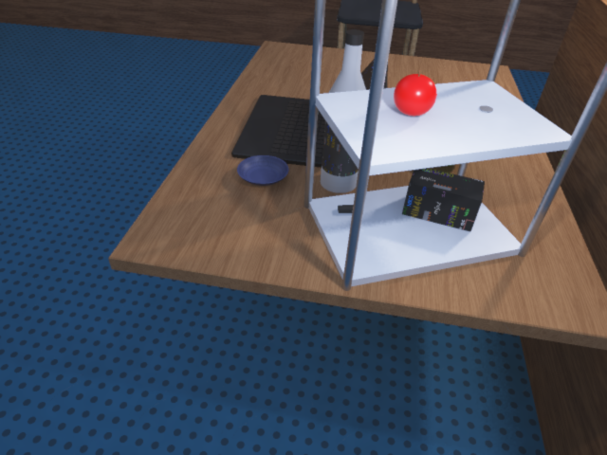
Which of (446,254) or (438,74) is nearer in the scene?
(446,254)

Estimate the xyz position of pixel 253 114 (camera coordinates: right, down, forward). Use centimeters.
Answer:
(-12.4, -28.2, 114.9)

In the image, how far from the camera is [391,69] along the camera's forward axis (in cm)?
144.1

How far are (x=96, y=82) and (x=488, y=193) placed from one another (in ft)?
8.198

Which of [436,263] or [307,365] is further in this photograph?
[307,365]

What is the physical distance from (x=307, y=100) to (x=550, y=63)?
2.615 metres

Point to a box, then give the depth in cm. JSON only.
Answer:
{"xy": [444, 198], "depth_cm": 80.8}

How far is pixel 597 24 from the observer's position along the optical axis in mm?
1227

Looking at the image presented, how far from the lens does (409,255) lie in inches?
30.60

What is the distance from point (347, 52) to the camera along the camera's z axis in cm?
77.6

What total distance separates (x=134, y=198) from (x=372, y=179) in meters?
1.238

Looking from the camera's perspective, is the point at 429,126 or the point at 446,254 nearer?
the point at 429,126

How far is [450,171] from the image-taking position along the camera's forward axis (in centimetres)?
101.0

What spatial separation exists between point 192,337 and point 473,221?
0.917 m

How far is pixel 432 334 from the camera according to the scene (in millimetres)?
1431

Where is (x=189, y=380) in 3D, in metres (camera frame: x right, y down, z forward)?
(-0.315, 0.423, 1.276)

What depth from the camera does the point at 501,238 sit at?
0.821m

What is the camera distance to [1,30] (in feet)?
10.837
